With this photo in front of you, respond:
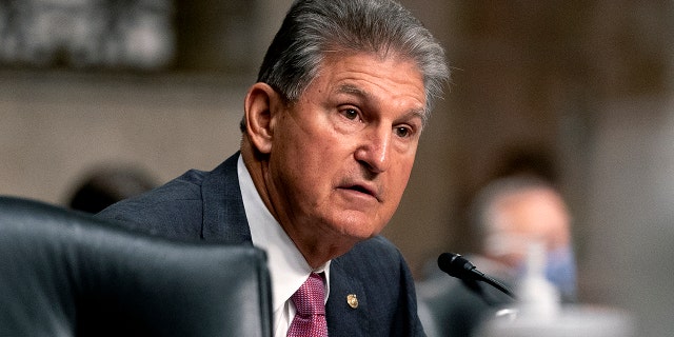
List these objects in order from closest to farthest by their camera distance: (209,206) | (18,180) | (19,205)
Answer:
1. (19,205)
2. (209,206)
3. (18,180)

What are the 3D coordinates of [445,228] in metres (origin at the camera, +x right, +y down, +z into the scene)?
(0.68, 0.37, 14.13)

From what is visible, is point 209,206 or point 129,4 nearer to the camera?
point 209,206

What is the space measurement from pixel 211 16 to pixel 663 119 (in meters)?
3.02

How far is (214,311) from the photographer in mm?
2422

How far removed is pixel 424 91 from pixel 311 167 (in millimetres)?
352

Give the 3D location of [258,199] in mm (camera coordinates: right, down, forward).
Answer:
(-148, 59, 4273)

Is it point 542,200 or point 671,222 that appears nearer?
point 542,200

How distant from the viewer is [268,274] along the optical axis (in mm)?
2500

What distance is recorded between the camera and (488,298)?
446 centimetres

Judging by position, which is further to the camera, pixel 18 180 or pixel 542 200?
pixel 18 180

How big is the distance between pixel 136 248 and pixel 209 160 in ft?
33.0

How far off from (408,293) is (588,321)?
120cm

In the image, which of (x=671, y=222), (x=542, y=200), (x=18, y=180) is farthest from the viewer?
(x=671, y=222)

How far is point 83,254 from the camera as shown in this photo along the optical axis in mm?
2432

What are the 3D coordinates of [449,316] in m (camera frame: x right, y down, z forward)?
(0.29, 0.39, 5.92)

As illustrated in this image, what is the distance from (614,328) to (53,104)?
866 cm

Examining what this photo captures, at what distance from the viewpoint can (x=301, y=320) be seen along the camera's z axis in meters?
4.09

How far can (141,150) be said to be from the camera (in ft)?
40.3

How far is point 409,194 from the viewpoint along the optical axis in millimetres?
14234

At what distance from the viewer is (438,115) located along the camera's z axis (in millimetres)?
14062

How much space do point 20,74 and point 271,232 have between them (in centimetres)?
756

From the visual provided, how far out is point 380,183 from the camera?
4.08 m
